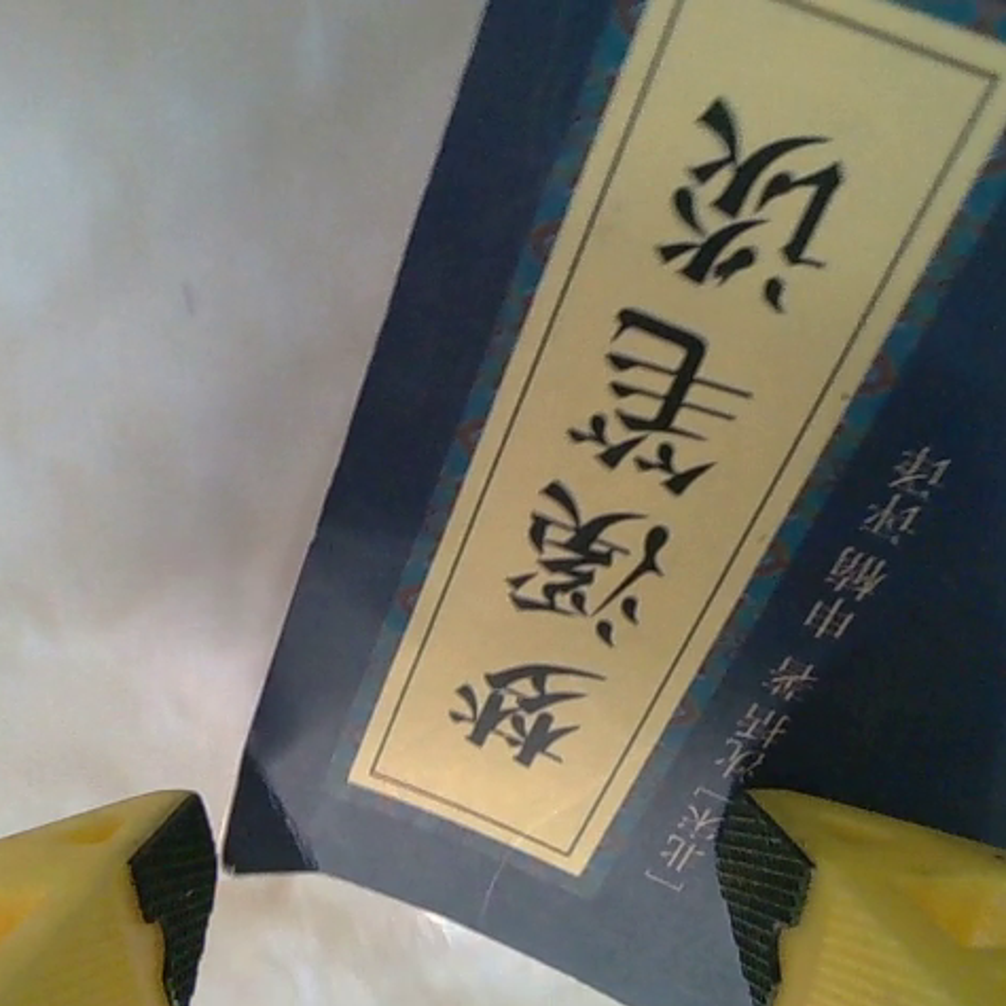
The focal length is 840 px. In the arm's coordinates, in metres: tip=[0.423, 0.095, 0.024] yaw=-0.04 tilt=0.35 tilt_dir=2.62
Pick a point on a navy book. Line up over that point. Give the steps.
Navy book: pixel (977, 532)
Where the gripper would land: (484, 809)
Offset right in the picture ≈ 0.047 m
Offset up in the picture ≈ 0.038 m
Picture right, in the arm's axes = (cos(yaw), sin(yaw)) = (cos(-0.04), sin(-0.04)) = (0.999, -0.040)
Picture up, in the arm's axes = (-sin(yaw), cos(yaw)) = (0.040, 0.999)
Move = offset right × picture right + offset up × picture up = 0.047 × (0.999, -0.040) + 0.038 × (0.040, 0.999) = (0.048, 0.036) m
Target = tip + move = (0.423, 0.095) + (0.048, 0.036) = (0.471, 0.131) m
Length of the move = √(0.048² + 0.036²) = 0.060 m
Lined up to begin with (within 0.02 m)? 0.060 ≥ 0.02, so no
